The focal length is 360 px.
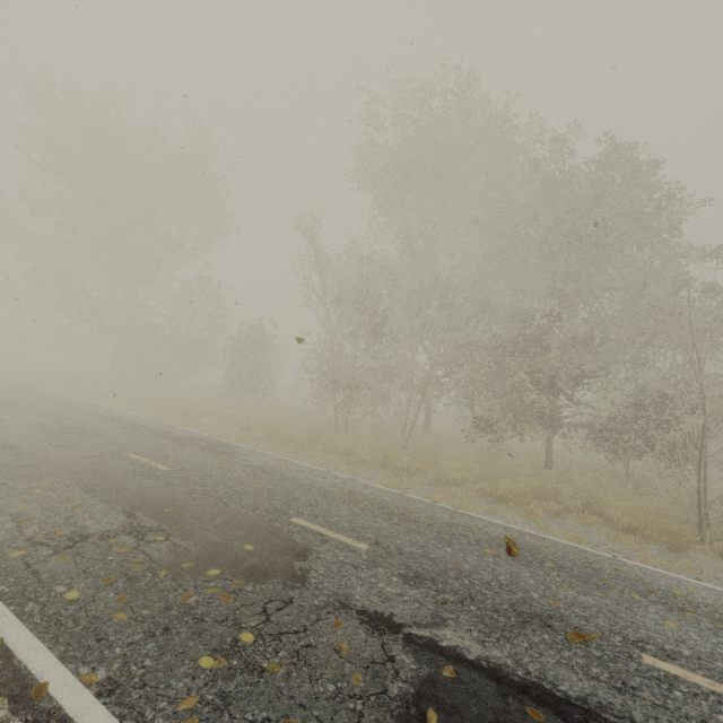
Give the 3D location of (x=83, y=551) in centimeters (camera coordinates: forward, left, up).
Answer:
(461, 355, -243)

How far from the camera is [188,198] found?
27.1 m

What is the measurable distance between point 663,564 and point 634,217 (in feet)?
34.4

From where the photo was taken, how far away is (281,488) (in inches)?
311

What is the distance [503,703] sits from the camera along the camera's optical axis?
3.20 metres

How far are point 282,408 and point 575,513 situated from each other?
15836mm

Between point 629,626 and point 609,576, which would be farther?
point 609,576

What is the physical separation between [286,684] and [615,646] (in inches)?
147

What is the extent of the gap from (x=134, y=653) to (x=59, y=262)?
27.7m

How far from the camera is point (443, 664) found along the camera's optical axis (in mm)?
3541

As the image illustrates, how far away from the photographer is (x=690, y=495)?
33.4 ft

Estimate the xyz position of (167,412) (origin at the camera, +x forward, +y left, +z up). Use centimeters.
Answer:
(1617, 867, -230)

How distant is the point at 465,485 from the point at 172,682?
10145mm

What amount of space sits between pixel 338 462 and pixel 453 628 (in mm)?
8176

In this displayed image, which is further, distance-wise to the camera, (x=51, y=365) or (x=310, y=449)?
(x=51, y=365)

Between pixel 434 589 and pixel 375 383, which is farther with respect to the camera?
pixel 375 383

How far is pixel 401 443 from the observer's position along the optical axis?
52.5 ft

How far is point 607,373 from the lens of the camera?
13.1 meters

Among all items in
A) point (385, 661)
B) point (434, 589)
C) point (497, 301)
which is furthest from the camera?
point (497, 301)

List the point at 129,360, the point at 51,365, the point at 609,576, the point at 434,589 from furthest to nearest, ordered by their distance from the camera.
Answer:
the point at 51,365, the point at 129,360, the point at 609,576, the point at 434,589

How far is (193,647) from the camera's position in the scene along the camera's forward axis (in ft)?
11.1

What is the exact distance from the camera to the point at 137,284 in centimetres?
2188

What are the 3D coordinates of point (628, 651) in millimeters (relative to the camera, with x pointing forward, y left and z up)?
(4113, -3040, -3297)
